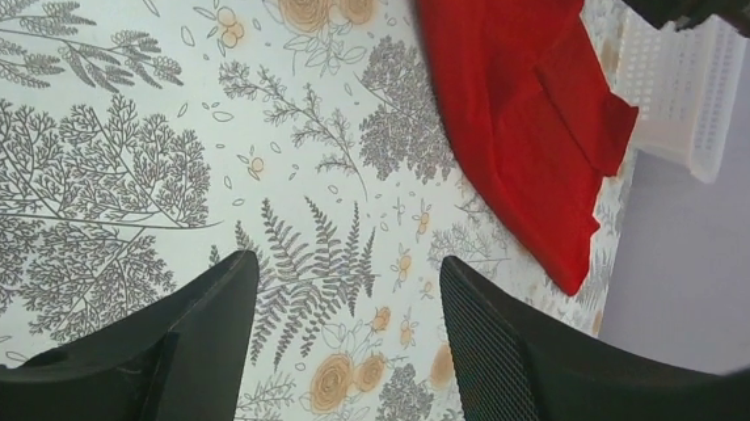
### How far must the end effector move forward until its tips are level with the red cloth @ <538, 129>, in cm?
About 29.3 centimetres along the axis.

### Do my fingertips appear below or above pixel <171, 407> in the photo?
The fingertips appear above pixel <171, 407> in the photo.

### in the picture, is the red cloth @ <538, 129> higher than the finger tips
Yes.

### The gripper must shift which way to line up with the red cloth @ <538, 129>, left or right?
Hmm, right.

